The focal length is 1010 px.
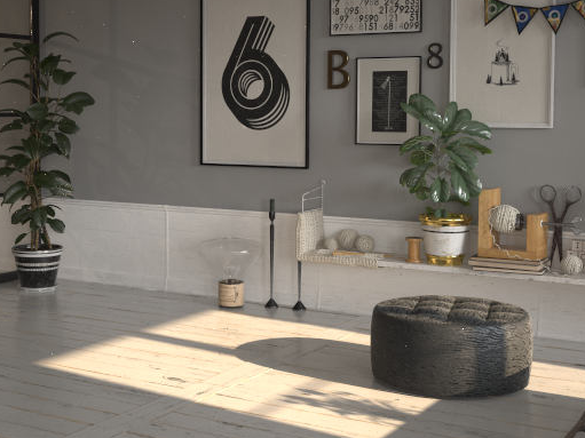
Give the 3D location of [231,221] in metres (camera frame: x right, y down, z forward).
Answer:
(-0.41, 0.01, 6.73)

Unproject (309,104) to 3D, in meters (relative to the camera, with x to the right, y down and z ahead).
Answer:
(0.11, -0.72, 6.38)

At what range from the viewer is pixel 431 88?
5995 millimetres

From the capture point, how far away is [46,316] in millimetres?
6107

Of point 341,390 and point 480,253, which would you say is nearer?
point 341,390

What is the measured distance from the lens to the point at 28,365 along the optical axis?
4.95 metres

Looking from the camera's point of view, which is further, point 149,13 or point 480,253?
point 149,13

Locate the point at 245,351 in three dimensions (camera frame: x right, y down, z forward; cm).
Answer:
(-25, 69, 532)

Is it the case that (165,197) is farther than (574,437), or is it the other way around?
(165,197)

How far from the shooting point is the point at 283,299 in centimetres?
658

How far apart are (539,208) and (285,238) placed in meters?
1.63

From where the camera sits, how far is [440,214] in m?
5.75

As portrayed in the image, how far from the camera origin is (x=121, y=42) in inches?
277

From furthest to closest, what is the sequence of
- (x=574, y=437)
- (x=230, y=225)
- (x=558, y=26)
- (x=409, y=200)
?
(x=230, y=225), (x=409, y=200), (x=558, y=26), (x=574, y=437)

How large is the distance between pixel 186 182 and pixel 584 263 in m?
2.67

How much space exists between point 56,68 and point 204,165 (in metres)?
1.50

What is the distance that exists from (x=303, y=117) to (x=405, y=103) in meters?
0.93

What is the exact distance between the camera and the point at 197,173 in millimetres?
6834

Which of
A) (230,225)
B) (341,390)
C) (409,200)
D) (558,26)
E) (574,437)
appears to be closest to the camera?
(574,437)

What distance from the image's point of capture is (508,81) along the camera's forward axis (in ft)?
18.9

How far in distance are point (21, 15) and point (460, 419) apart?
4616 millimetres

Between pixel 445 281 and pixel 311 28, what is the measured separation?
1.76 meters

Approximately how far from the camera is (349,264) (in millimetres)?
6008
